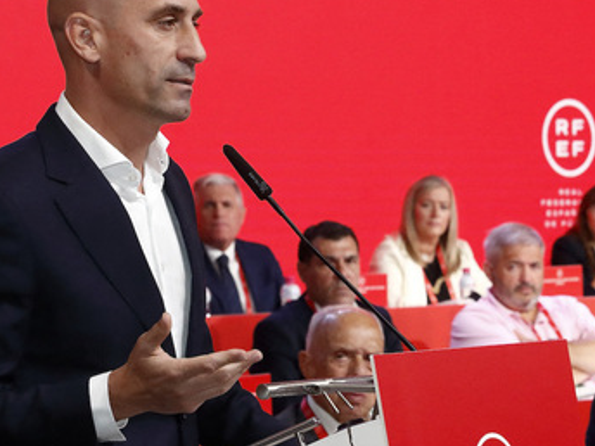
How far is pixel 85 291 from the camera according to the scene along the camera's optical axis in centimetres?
162

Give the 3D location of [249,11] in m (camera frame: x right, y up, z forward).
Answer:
(-0.24, 1.05, 7.22)

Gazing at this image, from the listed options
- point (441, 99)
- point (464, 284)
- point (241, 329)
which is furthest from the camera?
point (441, 99)

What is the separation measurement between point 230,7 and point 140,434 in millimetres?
5654

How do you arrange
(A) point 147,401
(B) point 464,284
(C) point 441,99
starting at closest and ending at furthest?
1. (A) point 147,401
2. (B) point 464,284
3. (C) point 441,99

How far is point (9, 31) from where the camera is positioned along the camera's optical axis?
671 centimetres

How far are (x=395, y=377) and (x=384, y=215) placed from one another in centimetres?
620

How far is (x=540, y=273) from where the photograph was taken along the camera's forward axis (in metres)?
5.19

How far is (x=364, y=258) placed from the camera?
752cm

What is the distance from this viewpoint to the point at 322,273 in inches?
195

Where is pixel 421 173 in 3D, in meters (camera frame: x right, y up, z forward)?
(0.66, 0.26, 7.69)

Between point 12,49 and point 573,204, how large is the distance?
3.25m

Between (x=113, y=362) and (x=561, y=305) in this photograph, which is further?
(x=561, y=305)

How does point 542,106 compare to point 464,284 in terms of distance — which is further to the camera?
point 542,106

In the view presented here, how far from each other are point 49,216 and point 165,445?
0.30 metres

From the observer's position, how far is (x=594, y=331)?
5449 mm

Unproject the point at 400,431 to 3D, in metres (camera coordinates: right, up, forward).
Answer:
(0.10, -0.20, 1.40)

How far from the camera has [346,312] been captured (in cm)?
371

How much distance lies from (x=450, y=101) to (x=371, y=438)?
646 cm

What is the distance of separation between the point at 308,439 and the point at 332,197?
5406mm

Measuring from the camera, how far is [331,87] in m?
7.45

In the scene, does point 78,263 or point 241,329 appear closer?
point 78,263

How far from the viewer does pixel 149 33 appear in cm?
167
